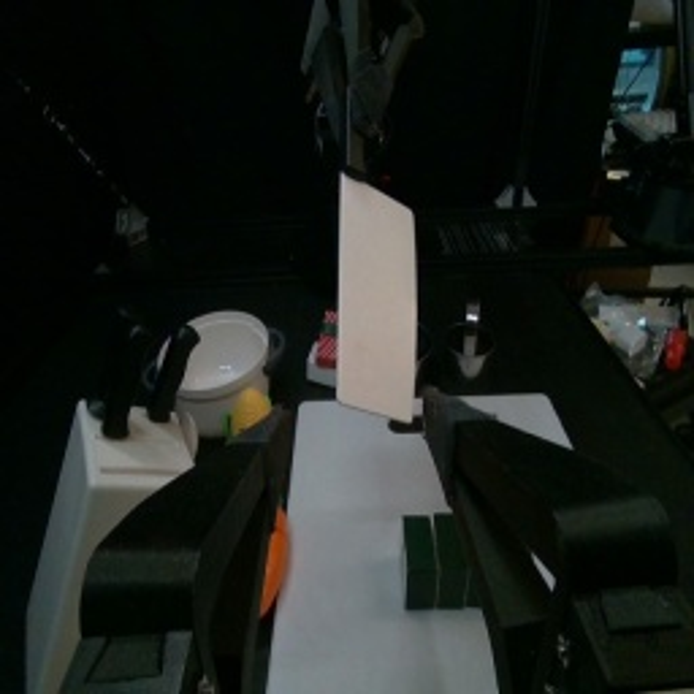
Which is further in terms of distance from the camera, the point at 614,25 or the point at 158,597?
the point at 614,25

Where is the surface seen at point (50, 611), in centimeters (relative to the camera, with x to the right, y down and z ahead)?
(-19.4, 12.8, 27.4)

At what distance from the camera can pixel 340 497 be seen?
0.399m

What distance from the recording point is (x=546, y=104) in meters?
0.767

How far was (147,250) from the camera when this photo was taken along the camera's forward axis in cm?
75.9

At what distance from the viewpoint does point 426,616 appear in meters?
0.323

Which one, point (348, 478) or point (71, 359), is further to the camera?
point (71, 359)

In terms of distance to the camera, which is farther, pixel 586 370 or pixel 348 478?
pixel 586 370

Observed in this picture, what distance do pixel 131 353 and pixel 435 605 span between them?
253 millimetres

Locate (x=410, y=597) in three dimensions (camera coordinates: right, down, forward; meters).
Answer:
(0.047, 0.140, 0.319)

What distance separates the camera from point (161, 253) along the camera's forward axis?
75.2cm

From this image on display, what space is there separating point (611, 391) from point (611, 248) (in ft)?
0.966

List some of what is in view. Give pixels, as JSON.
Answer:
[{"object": "blade", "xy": [375, 302]}]

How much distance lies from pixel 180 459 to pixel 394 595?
0.182 metres

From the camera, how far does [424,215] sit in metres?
0.793

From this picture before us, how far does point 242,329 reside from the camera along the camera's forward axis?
0.495m

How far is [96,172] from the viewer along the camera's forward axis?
2.322 ft

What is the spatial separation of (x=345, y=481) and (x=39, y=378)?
41.6 cm
